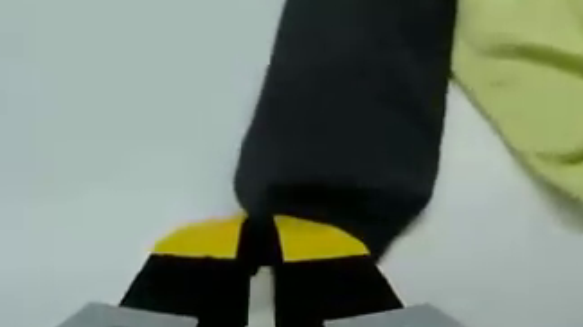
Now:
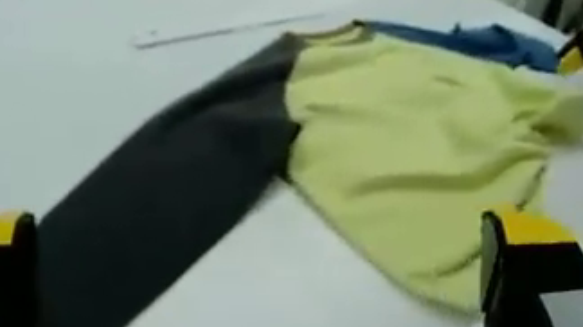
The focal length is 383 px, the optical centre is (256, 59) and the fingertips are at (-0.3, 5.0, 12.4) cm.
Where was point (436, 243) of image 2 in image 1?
[561, 125]
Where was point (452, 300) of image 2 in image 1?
[573, 191]
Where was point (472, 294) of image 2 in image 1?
out of view
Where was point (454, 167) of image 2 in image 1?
[582, 49]
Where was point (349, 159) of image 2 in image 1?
[486, 23]
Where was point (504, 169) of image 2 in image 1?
out of view
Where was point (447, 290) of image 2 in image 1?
[569, 178]
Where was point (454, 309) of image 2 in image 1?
[573, 202]
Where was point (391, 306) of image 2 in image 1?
[517, 185]
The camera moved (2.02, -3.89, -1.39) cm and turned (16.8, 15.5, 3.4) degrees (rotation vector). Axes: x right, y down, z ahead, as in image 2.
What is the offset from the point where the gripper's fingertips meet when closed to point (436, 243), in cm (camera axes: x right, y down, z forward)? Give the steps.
In image 1: (561, 125)
Lens distortion: too large to triangulate
Estimated depth ≈ 22.3 cm
Right of the camera ≈ 12.5 cm
Down from the camera ≈ 12.9 cm
From the fingertips = (right, down, depth) - fingertips = (12.5, 12.9, 22.3) - (-0.3, 5.0, 12.4) = (12.8, 7.9, 9.9) cm
Between the fingers? no
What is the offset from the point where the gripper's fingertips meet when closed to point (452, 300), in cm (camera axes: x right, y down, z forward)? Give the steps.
In image 1: (573, 191)
Lens distortion: too large to triangulate
Estimated depth ≈ 18.0 cm
Right of the camera ≈ 12.2 cm
Down from the camera ≈ 15.1 cm
From the fingertips = (right, down, depth) - fingertips = (12.2, 15.1, 18.0) - (-0.3, 5.0, 12.4) = (12.5, 10.1, 5.6) cm
Between the fingers? no
